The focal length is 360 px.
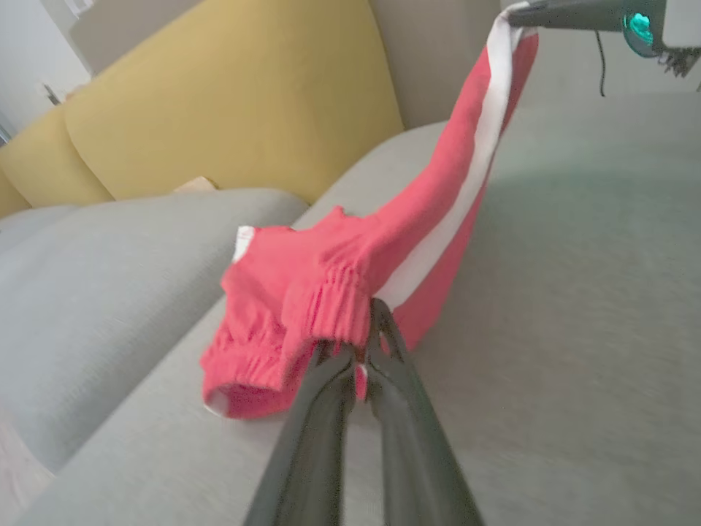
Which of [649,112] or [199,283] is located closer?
[649,112]

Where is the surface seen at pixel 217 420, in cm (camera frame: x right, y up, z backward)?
(-9.1, -10.7, -23.9)

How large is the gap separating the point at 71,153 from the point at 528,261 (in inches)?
64.28

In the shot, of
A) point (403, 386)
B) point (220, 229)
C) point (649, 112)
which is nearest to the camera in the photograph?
point (403, 386)

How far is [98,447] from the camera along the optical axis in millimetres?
276

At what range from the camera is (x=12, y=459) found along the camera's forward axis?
896 mm

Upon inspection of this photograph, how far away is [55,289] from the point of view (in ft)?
2.082

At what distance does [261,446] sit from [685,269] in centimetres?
28.8

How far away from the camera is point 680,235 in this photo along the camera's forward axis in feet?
0.776

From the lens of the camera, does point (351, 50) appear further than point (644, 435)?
Yes

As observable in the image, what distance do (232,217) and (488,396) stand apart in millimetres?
558

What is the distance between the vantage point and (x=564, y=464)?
0.498 feet

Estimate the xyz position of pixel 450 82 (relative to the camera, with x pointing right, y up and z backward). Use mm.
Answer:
(219, 395, -786)

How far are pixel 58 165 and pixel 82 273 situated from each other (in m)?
1.146

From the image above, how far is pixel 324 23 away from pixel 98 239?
0.641m

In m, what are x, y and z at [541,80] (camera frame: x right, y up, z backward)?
(0.478, 0.457, -0.885)

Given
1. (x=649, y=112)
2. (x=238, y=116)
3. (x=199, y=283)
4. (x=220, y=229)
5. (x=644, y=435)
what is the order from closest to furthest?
(x=644, y=435) → (x=649, y=112) → (x=199, y=283) → (x=220, y=229) → (x=238, y=116)

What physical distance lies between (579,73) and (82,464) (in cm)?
111.9

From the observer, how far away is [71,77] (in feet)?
5.231

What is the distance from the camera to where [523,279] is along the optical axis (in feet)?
0.800

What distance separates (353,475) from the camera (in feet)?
0.573

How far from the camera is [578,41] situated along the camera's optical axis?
0.790 metres

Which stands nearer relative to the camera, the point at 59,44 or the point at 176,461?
the point at 176,461
